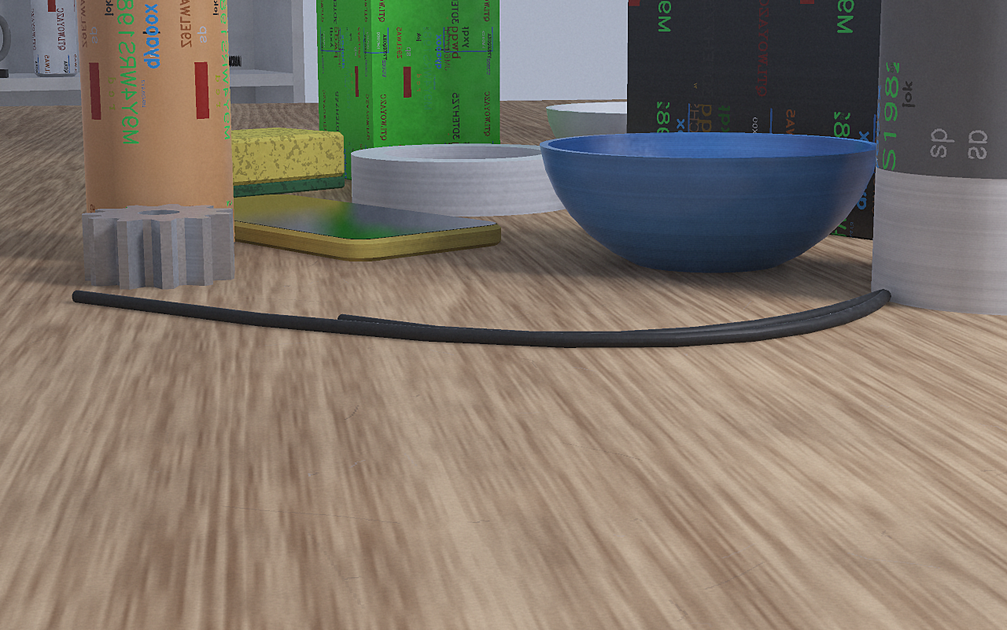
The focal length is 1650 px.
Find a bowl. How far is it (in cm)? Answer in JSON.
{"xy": [709, 194], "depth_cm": 53.2}
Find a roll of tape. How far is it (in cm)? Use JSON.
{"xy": [454, 179], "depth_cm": 72.6}
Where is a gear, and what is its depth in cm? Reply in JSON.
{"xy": [158, 246], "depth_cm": 53.5}
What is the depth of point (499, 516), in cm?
29.2
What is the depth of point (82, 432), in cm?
35.2
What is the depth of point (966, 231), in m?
0.485
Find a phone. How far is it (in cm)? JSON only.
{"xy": [354, 228], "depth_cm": 62.4}
